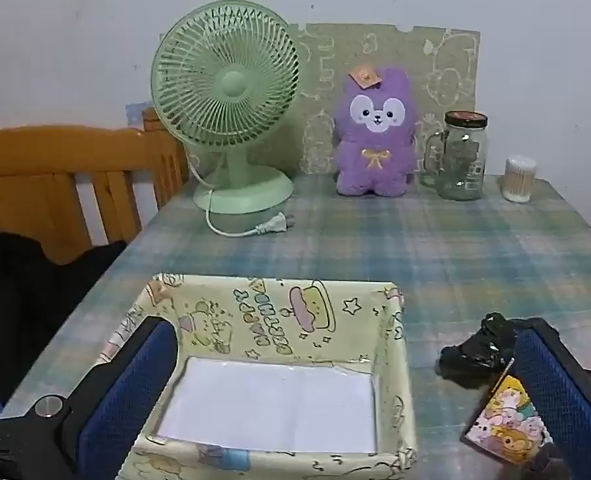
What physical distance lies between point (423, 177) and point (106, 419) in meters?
0.717

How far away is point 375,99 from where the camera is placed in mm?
631

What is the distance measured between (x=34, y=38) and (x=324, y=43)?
0.647 metres

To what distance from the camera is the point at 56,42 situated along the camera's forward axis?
2.264 ft

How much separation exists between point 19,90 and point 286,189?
68.7cm

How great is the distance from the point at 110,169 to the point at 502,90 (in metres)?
0.795

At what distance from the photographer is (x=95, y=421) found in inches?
2.76

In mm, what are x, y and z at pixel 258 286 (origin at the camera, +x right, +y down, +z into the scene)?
(-28, 36, 311)

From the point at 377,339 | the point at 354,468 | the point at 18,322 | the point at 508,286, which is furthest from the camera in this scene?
the point at 18,322

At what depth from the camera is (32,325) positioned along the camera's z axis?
70.2 centimetres

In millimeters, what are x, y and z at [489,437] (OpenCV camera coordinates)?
(134, 146, 247)

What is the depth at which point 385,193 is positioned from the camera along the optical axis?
66.2 centimetres

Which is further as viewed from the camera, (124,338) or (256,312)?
(256,312)

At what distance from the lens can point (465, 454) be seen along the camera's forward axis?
25.9cm

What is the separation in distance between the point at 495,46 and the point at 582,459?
73.4 centimetres

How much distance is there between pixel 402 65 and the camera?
653mm

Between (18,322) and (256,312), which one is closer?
(256,312)

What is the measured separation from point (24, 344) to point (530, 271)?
87.0 centimetres

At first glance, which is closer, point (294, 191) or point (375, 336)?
point (375, 336)

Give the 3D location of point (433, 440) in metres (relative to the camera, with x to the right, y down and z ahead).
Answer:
(0.101, 0.157, 0.275)

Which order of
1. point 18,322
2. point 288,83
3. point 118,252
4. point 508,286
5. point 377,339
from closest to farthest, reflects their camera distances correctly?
point 377,339 → point 508,286 → point 288,83 → point 18,322 → point 118,252

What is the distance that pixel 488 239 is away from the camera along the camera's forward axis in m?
0.524

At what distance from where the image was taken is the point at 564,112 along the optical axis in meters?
0.640
